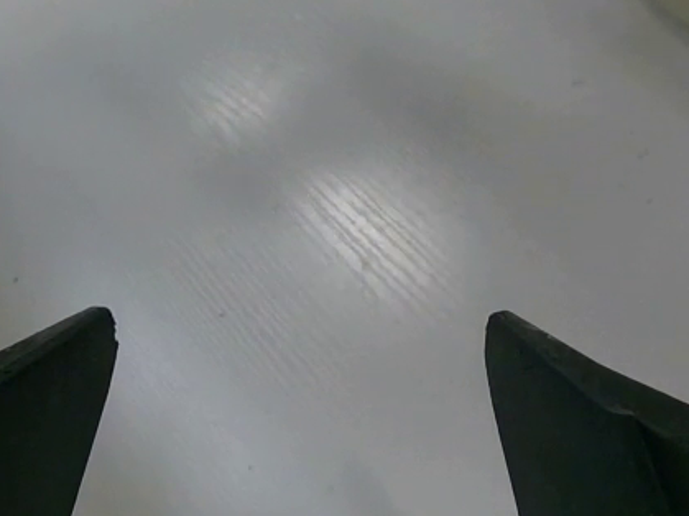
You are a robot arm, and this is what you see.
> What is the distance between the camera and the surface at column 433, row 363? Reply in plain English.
The depth is 30.2 cm.
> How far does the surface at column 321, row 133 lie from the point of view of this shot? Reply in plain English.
Estimated at 33.8 cm.
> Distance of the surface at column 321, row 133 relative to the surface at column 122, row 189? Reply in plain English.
Close to 11.7 cm.
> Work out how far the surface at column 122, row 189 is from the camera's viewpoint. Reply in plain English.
I'd say 35.7 cm.
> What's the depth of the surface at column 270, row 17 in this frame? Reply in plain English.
The camera is 36.0 cm from the surface at column 270, row 17.
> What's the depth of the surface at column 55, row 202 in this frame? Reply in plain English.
I'd say 36.5 cm.
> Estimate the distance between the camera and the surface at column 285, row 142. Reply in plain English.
It's about 34.1 cm away.
